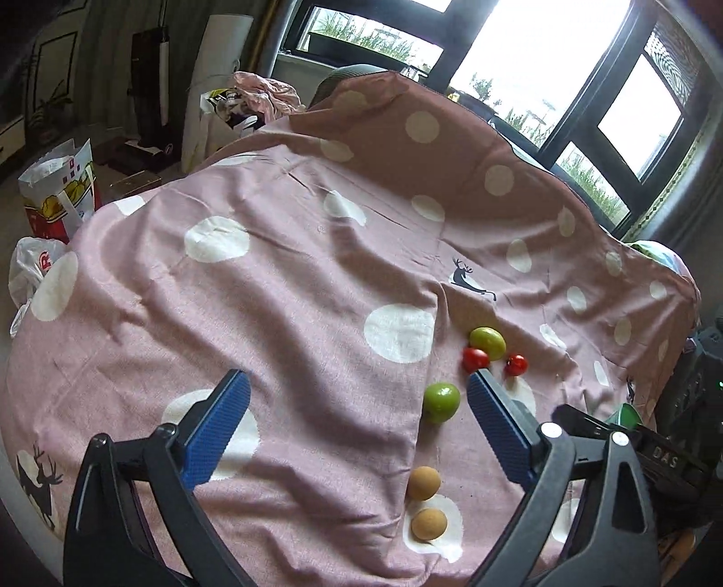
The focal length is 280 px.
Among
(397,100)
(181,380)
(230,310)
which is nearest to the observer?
(181,380)

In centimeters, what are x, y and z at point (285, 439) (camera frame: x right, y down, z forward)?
(-5.2, 9.7, 16.4)

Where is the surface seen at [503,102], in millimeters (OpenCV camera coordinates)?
(621, -853, 888)

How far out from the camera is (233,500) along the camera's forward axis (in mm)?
116

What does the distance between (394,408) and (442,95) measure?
57.5 cm

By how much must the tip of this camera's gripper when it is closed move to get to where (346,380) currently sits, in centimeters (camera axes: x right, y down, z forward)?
(-1.1, 2.7, 6.4)

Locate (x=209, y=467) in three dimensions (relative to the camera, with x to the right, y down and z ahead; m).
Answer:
(-0.049, 0.055, 0.067)

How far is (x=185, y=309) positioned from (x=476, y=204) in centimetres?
51.0

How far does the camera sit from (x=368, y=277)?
281 millimetres

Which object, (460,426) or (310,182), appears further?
(310,182)

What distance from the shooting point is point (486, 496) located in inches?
7.18

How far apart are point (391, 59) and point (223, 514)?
4.376 feet

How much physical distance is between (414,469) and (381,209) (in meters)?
0.340

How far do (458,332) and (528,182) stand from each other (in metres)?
0.411

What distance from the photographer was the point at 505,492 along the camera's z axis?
0.620 ft

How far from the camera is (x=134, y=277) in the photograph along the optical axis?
0.565ft

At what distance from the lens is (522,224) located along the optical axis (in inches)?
19.04

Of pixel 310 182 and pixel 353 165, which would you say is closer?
pixel 310 182

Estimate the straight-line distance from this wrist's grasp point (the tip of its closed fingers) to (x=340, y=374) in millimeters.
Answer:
72

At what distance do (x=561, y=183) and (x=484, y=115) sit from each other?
2.403ft

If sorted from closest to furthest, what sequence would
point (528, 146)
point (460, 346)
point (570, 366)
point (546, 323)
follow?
1. point (460, 346)
2. point (570, 366)
3. point (546, 323)
4. point (528, 146)

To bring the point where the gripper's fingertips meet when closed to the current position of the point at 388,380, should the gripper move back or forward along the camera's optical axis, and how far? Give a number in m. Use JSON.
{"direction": "forward", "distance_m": 0.072}

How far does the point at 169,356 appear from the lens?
158 mm

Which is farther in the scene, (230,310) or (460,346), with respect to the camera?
(460,346)

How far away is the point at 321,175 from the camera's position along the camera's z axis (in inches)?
15.09

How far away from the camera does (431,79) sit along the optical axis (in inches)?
32.47

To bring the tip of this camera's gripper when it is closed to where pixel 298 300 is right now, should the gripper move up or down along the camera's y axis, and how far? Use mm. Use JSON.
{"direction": "up", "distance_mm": 31}
